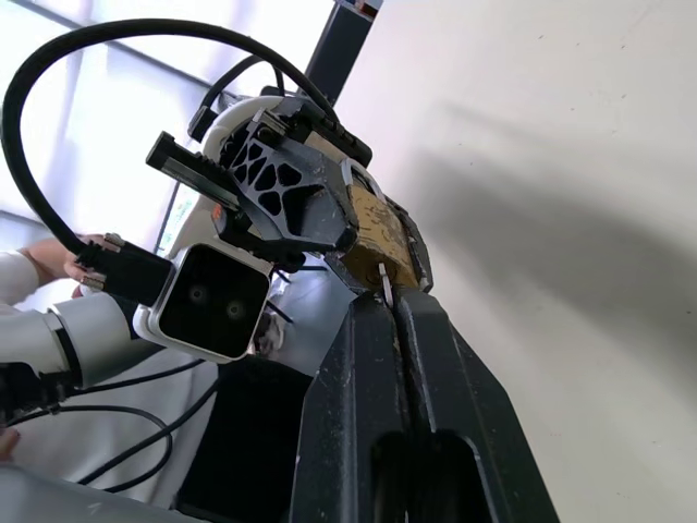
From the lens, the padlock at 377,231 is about 107 millimeters away.
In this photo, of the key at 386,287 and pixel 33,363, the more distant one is pixel 33,363.
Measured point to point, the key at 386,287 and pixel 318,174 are 32 millimeters apart.
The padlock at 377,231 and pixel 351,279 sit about 14 millimeters from each other.
